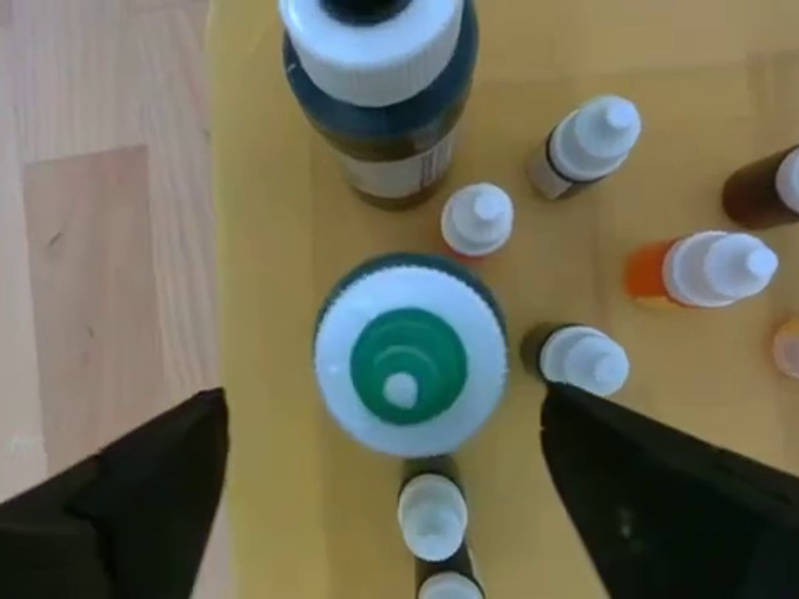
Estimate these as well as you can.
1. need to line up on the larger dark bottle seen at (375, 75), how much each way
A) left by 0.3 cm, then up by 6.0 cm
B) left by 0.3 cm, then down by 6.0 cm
A)
